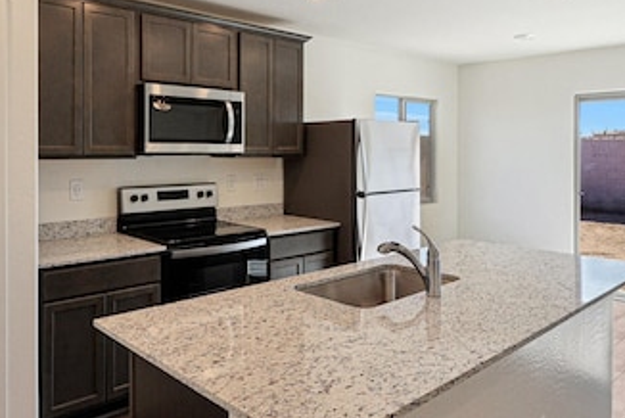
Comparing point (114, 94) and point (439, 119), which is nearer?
point (114, 94)

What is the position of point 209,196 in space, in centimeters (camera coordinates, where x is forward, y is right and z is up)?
(386, -78, 11)

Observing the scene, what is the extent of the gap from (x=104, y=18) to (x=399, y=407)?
264cm

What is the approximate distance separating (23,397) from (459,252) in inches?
85.9

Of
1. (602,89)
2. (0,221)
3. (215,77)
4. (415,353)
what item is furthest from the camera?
(602,89)

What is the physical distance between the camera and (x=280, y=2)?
3.49 meters

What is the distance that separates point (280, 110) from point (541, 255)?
209 cm

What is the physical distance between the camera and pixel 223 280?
3.20 m

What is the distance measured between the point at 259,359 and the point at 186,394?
10.7 inches

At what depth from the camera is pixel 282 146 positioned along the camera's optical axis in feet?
13.3

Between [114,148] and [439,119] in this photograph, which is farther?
[439,119]

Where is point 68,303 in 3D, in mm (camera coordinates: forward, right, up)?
(2552, -1218, -460)

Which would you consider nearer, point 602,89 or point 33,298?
point 33,298

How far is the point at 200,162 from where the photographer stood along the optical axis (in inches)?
151

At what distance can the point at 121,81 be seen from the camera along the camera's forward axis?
2.96 meters

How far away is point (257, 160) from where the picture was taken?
425 centimetres

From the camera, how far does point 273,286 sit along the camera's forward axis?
212 centimetres

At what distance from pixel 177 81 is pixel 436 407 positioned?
8.20ft

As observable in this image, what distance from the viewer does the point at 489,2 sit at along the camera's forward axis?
3.54 meters

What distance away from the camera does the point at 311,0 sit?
3.45 m

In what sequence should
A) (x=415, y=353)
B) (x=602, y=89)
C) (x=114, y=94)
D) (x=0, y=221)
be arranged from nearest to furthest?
(x=415, y=353) → (x=0, y=221) → (x=114, y=94) → (x=602, y=89)

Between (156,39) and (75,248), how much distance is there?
135cm

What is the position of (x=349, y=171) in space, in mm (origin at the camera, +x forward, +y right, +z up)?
(3946, 262, 297)
